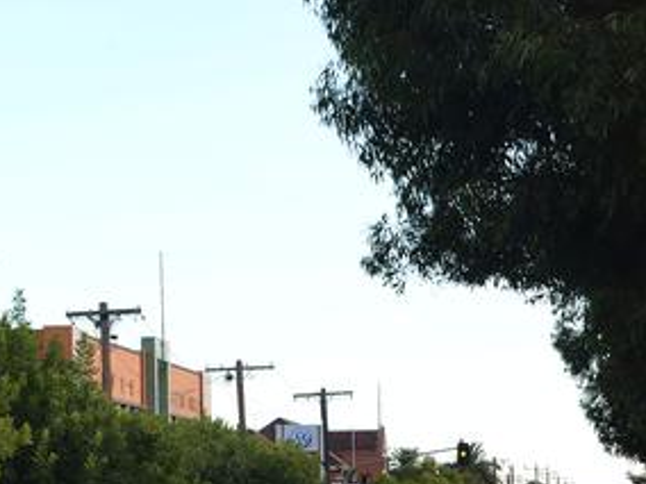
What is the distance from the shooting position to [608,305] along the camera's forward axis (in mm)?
27113

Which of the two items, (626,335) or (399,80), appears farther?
(626,335)

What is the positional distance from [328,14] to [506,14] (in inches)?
106

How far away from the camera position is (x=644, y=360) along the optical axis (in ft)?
103

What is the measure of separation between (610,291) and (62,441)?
3366 cm

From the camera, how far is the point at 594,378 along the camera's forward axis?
4892cm

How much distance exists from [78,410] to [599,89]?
3972 cm

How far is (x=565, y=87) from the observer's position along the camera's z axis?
2116 centimetres

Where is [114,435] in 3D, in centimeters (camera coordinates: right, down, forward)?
(-553, 514, 6186)

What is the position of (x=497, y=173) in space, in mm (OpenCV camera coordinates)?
(1730, -679, 23369)

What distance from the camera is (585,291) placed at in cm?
2558

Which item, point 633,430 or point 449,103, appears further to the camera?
point 633,430

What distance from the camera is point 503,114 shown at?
74.6 feet

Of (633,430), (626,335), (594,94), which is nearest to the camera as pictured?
(594,94)

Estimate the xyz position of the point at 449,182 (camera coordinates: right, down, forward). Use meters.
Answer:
(1.27, -0.59, 23.58)

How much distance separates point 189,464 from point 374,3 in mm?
55107

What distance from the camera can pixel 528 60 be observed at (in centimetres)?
2108

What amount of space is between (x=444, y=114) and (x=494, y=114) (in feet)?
1.61

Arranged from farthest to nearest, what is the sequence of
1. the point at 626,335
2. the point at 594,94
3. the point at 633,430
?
1. the point at 633,430
2. the point at 626,335
3. the point at 594,94

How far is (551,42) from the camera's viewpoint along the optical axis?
826 inches

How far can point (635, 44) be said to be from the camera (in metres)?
20.6

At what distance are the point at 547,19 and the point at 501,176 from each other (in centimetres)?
244

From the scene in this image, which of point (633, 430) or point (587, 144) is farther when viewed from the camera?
point (633, 430)
